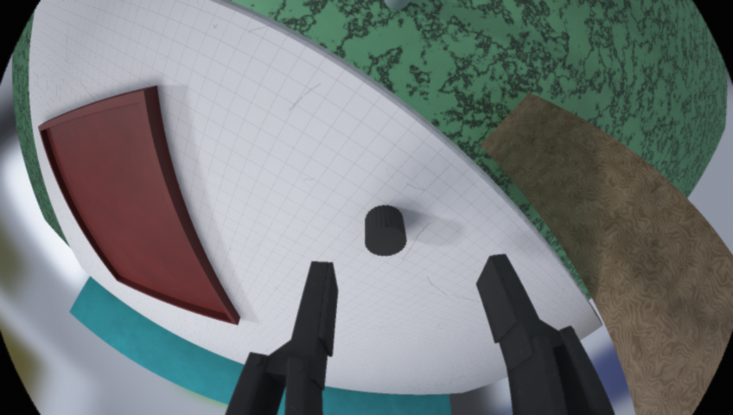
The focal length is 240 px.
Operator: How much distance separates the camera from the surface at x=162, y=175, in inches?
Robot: 5.1 inches
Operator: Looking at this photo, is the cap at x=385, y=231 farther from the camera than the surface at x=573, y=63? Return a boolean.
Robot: false
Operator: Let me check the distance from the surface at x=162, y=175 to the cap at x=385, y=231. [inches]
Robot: 6.6 inches
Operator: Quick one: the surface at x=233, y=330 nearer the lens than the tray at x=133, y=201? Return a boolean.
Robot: false
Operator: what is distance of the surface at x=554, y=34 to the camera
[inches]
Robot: 26.5 inches
